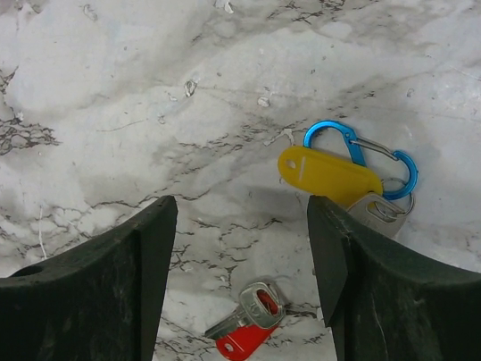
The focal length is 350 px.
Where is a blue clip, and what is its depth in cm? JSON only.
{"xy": [354, 143], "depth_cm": 15.9}
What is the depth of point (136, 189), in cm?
20.6
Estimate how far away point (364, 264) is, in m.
0.079
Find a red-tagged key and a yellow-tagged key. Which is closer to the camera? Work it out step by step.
Red-tagged key: at (239, 335), depth ~ 19.1 cm
Yellow-tagged key: at (322, 174), depth ~ 15.8 cm
Depths: 15.8 < 19.1
Closer: yellow-tagged key
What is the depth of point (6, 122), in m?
0.237
